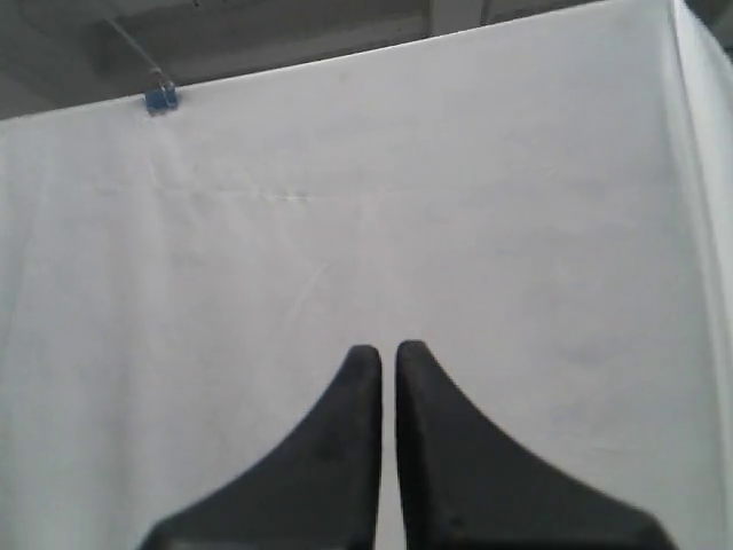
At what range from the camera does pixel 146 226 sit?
2.885ft

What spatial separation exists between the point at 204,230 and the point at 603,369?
2.003 feet

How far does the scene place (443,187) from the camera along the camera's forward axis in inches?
33.30

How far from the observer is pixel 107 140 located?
91.8 cm

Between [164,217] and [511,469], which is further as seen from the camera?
[164,217]

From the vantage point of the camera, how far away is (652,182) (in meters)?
0.80

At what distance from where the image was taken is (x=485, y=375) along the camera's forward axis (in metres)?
0.79

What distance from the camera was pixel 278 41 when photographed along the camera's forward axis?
7.564 feet

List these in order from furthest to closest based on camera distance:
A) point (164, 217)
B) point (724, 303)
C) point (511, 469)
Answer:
1. point (164, 217)
2. point (724, 303)
3. point (511, 469)

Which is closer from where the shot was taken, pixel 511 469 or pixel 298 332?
pixel 511 469

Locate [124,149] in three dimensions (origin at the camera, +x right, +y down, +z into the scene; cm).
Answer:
(-38.6, -16.5, 91.2)

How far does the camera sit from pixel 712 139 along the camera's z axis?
794mm

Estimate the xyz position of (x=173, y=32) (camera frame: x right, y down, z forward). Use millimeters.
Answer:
(-791, -906, 2349)

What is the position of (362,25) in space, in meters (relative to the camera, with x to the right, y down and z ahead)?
(-0.011, -0.913, 2.289)

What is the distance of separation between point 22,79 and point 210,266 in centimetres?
164.2

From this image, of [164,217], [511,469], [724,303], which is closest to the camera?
[511,469]

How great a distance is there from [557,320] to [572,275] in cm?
6.7

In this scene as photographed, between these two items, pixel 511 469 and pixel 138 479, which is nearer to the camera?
pixel 511 469

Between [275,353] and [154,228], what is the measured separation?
0.902 feet

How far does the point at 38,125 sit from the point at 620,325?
0.95 m

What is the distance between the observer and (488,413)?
2.546ft

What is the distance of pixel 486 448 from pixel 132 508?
0.86 meters

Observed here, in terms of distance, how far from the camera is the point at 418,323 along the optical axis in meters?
0.81
